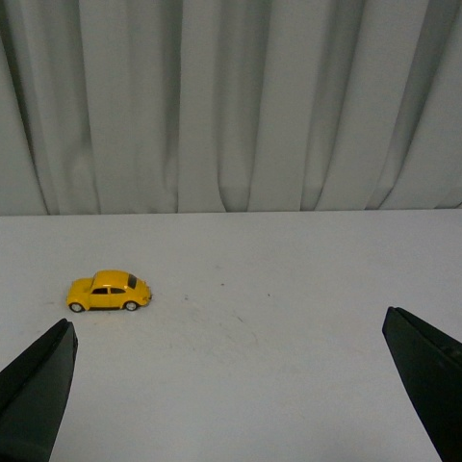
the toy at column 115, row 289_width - 4.7 cm
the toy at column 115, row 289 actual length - 10.1 cm
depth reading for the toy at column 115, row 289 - 45.7 cm
